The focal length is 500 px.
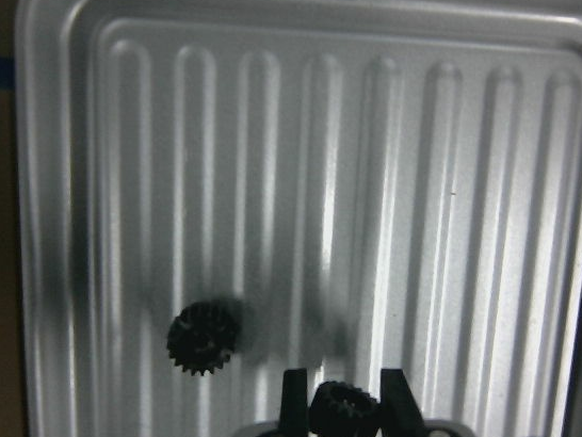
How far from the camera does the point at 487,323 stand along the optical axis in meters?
0.175

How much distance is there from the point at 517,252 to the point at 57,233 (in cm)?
15.6

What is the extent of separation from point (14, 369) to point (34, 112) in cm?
8.9

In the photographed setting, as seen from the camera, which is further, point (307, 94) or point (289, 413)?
point (307, 94)

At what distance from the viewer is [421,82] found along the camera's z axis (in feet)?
0.535

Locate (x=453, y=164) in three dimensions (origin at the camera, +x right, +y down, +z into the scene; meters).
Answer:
(0.055, -0.018, 0.167)

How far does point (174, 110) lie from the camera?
16.3 cm

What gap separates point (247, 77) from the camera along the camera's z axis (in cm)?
16.2

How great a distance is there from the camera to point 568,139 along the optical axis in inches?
6.57

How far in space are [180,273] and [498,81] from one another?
125 mm

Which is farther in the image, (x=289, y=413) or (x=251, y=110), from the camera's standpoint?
(x=251, y=110)

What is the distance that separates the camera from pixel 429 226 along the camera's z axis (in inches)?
6.68

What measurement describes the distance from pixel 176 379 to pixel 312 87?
111 mm

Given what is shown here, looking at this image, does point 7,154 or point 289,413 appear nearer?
point 289,413

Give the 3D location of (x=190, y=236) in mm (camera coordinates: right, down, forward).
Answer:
(-34, 6, 168)

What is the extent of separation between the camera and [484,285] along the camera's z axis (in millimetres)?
173

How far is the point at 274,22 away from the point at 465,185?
8.3cm

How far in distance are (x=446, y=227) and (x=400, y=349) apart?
0.151 ft

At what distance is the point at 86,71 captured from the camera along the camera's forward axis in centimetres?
16.0

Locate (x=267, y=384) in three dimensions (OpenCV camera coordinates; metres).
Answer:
(-0.008, 0.059, 0.176)

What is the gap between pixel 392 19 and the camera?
0.524 feet
